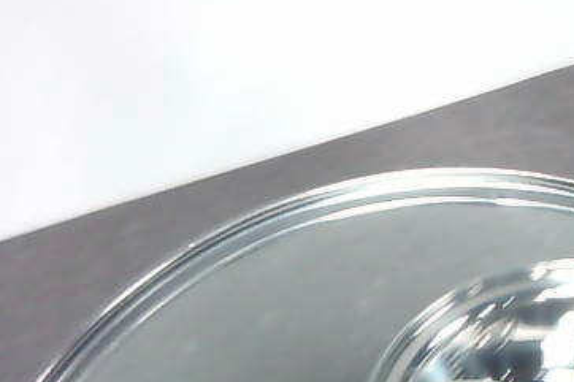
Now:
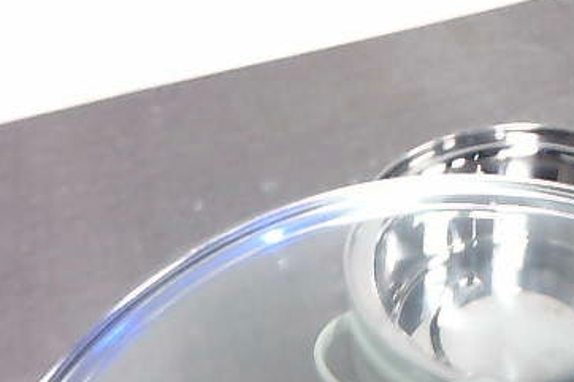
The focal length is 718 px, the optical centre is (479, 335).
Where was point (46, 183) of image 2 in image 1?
[5, 327]
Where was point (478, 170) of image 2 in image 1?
[509, 318]
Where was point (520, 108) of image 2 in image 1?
hidden
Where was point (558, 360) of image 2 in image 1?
out of view
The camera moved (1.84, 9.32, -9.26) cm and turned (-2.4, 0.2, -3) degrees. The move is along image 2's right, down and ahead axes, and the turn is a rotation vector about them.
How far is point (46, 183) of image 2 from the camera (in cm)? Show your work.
Same point in image 1: (5, 327)
Lens distortion: small
With the camera's turn undone = (5, 327) rotated by (2.4, -0.2, 3) degrees = (2, 272)
Parallax in y = 272 − 183 = 89 px
Pixels from centre = 272 − 335 = -63 px
Depth = (focal length × move down − pixels from centre × move ahead) / parallax = (718 × 9.32 − (-63) × (-9.26)) / 89 = (6691.76 − 583.38) / 89 = 6108.38 / 89 = 68.6 cm
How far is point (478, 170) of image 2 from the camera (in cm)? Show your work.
Same point in image 1: (509, 318)
Lens distortion: small
With the camera's turn undone = (509, 318) rotated by (2.4, -0.2, 3) degrees = (508, 289)
Parallax in y = 289 − 170 = 119 px
Pixels from centre = 289 − 335 = -46 px
Depth = (focal length × move down − pixels from centre × move ahead) / parallax = (718 × 9.32 − (-46) × (-9.26)) / 119 = (6691.76 − 425.96) / 119 = 6265.8 / 119 = 52.7 cm
